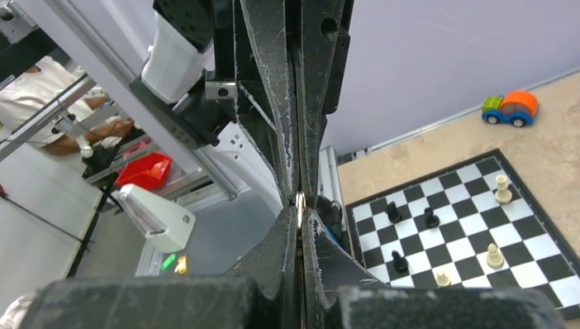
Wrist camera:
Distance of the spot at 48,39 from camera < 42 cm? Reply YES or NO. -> NO
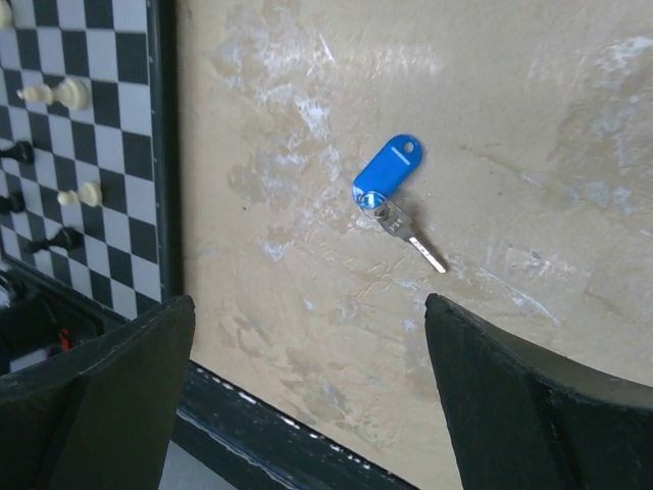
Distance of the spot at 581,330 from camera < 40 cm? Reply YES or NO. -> YES
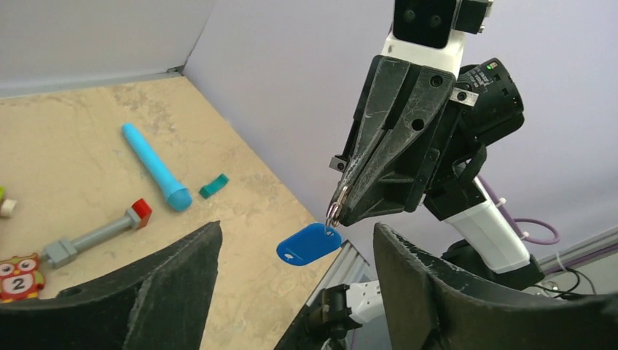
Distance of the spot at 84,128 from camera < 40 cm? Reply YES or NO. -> NO
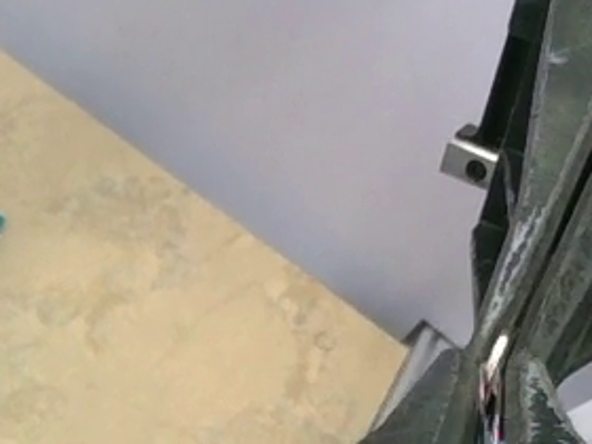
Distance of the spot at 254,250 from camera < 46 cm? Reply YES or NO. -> NO
